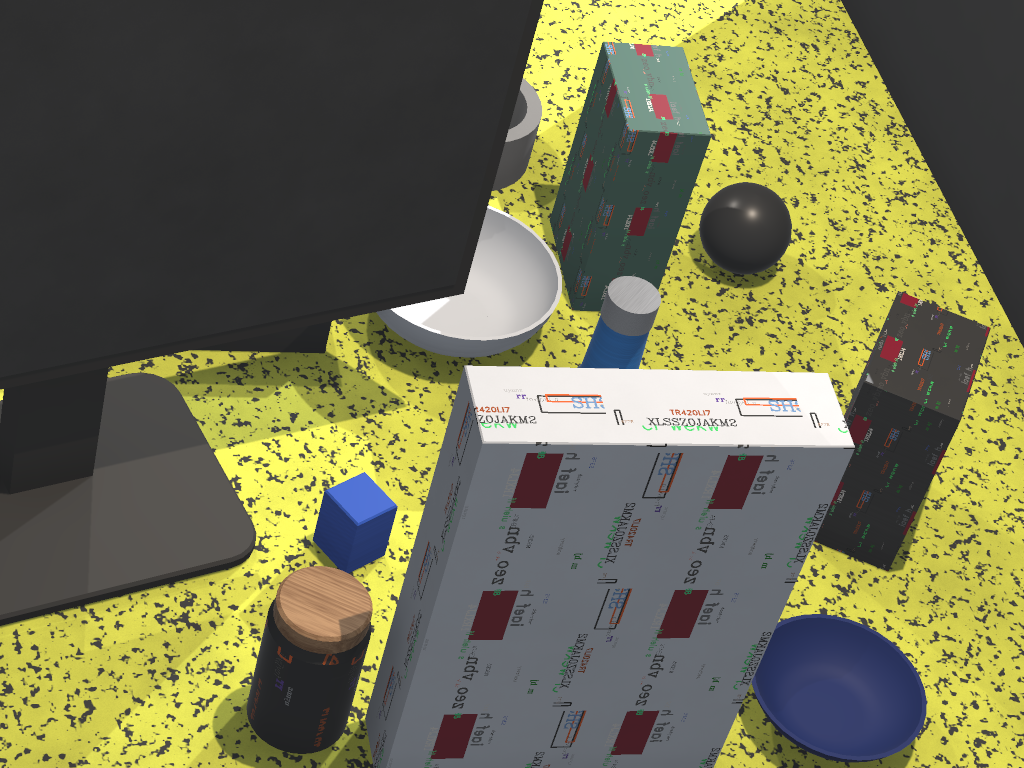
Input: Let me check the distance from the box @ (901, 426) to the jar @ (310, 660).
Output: About 1.4 feet.
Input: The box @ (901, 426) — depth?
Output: About 5.4 feet.
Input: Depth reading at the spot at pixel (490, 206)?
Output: About 6.0 feet.
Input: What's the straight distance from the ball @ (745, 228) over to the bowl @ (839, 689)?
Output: About 1.3 feet.
